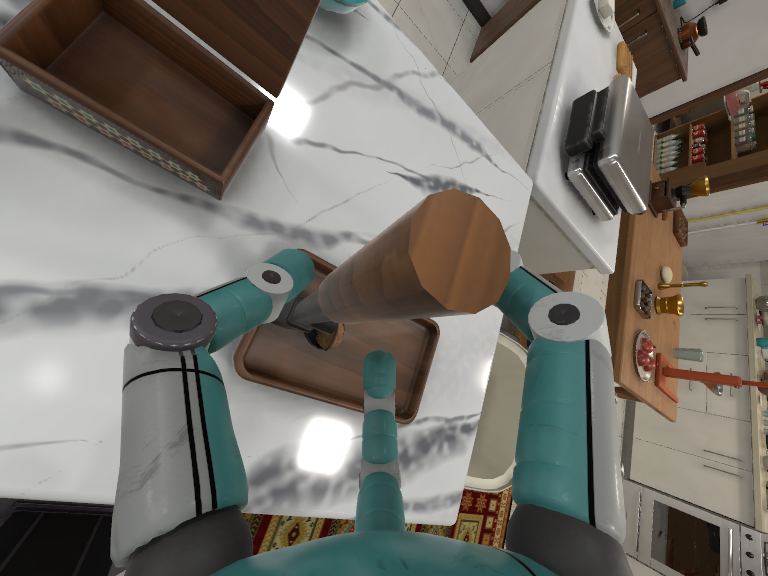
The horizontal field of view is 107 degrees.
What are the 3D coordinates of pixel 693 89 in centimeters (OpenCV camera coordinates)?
(221.6, -142.1, 204.8)

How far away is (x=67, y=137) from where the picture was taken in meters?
0.25

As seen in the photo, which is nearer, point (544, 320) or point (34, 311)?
point (544, 320)

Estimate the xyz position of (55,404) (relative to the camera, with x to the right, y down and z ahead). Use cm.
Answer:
(-27.0, 9.6, 23.5)

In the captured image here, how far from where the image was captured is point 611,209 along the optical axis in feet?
2.60

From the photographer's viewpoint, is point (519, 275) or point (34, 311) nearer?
point (519, 275)

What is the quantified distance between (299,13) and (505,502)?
252.2 cm

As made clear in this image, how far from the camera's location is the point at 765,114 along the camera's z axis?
3.75 meters

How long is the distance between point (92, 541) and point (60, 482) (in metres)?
0.65

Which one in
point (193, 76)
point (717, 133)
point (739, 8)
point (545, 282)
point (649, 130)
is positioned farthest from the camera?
point (717, 133)

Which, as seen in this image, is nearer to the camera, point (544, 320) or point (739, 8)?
point (544, 320)

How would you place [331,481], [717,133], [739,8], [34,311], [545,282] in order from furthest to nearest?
[717,133]
[739,8]
[331,481]
[34,311]
[545,282]

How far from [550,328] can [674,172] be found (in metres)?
4.47

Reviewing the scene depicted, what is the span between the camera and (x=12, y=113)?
0.23 m

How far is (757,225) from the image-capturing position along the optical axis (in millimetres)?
2839

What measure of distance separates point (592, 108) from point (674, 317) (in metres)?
1.61

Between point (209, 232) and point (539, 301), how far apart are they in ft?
1.08

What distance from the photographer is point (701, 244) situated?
3286 millimetres

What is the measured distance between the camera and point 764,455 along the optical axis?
8.002 feet

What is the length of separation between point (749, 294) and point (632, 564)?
2.73 metres

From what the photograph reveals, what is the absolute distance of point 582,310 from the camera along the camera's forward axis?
6.2cm

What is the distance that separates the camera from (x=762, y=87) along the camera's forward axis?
3917 mm

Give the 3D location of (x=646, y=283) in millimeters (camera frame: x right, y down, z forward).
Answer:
(1306, -22, 1423)
